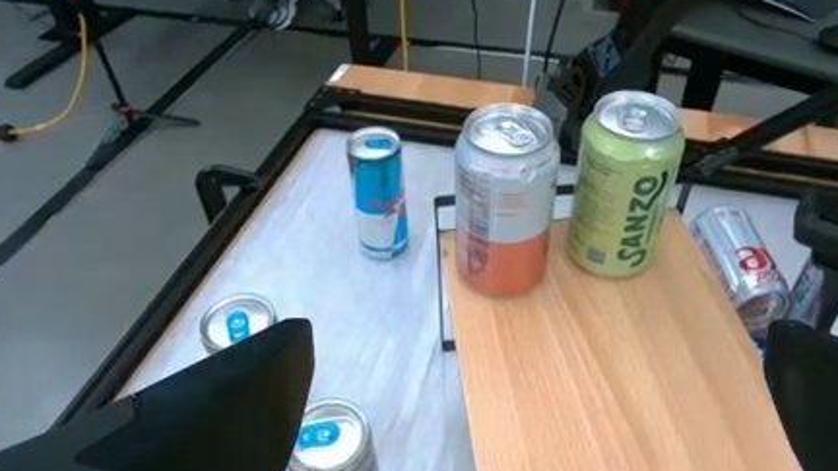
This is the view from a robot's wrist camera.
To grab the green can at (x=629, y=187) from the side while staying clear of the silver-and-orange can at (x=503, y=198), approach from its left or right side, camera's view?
Right.
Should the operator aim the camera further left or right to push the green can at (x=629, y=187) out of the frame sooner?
Left.
